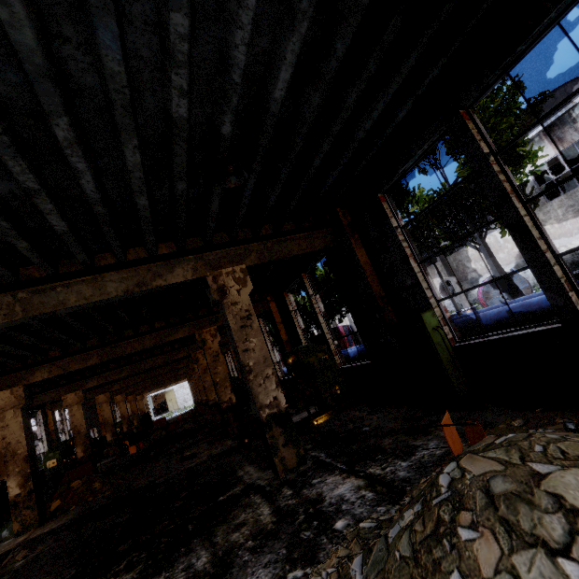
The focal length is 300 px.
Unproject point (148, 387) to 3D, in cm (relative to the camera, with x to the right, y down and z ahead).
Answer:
(-1460, 1013, 3126)

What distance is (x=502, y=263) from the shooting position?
2456 centimetres

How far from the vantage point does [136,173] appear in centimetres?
358

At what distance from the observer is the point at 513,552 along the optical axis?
1645 millimetres

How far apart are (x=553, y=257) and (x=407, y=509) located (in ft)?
11.3

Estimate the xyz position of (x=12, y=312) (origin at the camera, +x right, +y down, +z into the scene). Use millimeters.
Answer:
(-4407, 363, 4790)

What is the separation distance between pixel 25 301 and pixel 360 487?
18.9 feet

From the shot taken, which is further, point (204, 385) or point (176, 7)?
point (204, 385)

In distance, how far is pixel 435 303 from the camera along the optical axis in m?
5.48

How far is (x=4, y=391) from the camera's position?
8.99 m

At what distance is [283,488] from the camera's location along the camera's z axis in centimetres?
472

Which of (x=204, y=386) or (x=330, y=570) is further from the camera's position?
(x=204, y=386)

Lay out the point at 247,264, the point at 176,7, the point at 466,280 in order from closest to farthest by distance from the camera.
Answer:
the point at 176,7 → the point at 247,264 → the point at 466,280

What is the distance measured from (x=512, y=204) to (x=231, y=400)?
10.0 meters

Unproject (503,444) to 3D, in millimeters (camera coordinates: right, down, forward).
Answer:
(1669, 1202, 2327)

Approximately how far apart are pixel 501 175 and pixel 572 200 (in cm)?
2280

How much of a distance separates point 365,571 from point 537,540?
1404mm

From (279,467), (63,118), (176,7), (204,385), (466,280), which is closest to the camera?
(176,7)

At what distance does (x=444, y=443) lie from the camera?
164 inches

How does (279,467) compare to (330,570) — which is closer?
(330,570)

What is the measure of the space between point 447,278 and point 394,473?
28698 millimetres

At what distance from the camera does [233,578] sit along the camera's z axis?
3.08 meters

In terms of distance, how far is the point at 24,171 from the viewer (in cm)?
302
